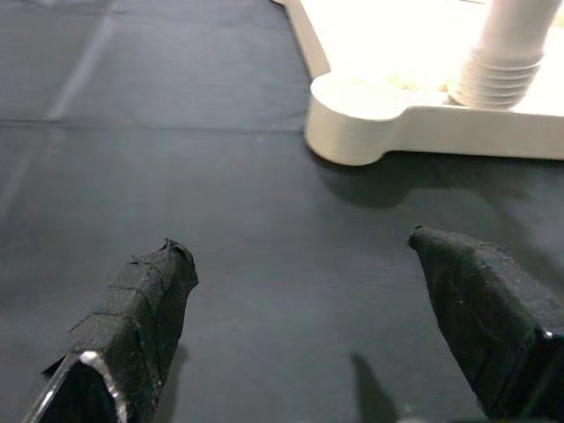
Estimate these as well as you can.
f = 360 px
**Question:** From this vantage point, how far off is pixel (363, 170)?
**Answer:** 24.5 cm

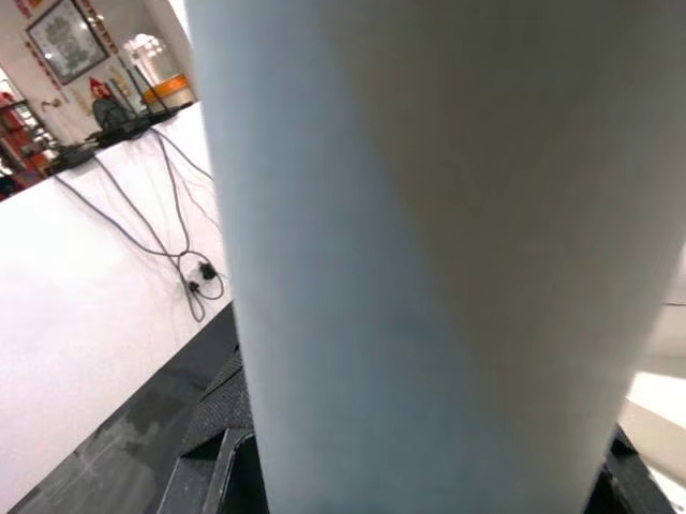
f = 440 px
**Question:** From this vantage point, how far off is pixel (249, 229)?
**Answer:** 5.2 cm

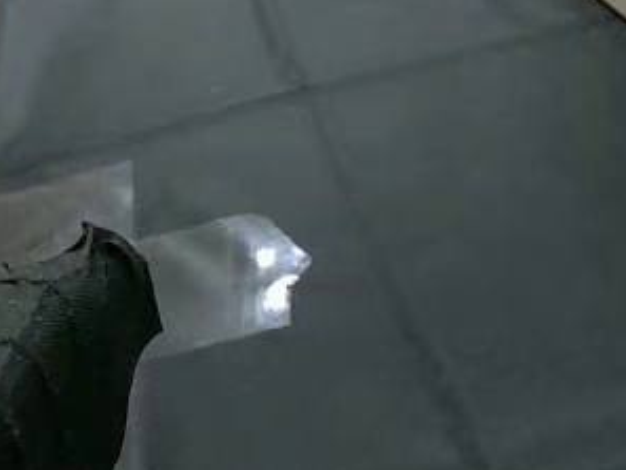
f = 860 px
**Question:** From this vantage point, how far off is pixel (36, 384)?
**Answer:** 7.7 cm

